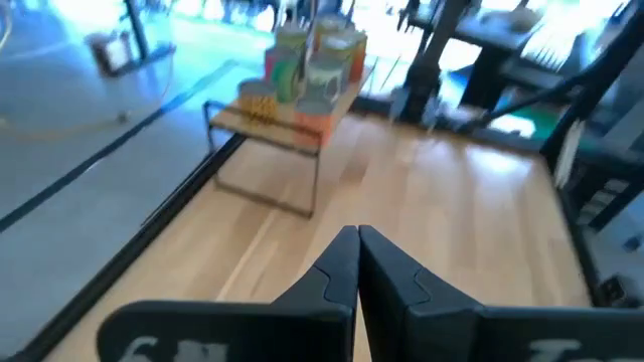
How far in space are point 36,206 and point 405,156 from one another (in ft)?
6.047

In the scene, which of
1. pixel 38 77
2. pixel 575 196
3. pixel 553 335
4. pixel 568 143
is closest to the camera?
pixel 553 335

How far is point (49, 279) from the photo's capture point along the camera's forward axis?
1.343m

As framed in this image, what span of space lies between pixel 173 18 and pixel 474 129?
151.02 inches

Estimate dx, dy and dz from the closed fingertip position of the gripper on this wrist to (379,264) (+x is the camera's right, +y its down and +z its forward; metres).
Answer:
(0.003, 0.000, -0.032)

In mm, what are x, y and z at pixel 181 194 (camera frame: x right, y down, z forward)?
(-262, 18, 594)

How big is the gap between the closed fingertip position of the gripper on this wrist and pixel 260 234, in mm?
479

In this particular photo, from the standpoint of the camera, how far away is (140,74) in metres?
2.713

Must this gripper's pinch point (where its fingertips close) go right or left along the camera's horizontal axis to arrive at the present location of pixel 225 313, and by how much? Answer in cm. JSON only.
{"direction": "left", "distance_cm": 2.1}

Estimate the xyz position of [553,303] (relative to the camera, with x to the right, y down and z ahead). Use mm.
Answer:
(370, 192, 521)

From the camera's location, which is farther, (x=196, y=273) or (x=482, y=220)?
(x=482, y=220)

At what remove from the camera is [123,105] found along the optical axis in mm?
2358

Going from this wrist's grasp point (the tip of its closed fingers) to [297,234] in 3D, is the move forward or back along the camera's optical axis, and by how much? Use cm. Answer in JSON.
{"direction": "forward", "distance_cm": 46.5}

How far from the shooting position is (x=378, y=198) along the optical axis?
2.170 feet

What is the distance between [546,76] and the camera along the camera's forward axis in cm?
105.8

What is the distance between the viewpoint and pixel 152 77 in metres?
2.707

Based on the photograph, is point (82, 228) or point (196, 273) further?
point (82, 228)

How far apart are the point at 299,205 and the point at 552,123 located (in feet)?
2.552

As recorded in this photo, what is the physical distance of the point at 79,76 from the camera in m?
2.593

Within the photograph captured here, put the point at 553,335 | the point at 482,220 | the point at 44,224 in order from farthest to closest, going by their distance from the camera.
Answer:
the point at 44,224, the point at 482,220, the point at 553,335

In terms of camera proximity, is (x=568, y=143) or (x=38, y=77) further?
(x=38, y=77)

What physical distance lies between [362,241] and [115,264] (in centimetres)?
51.9

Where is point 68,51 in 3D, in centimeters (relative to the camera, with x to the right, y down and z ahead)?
(-229.8, -119.5, 289.2)

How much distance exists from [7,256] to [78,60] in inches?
82.85

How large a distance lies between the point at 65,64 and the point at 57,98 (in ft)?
1.865

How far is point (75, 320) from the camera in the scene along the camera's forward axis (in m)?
0.428

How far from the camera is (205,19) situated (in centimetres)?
365.6
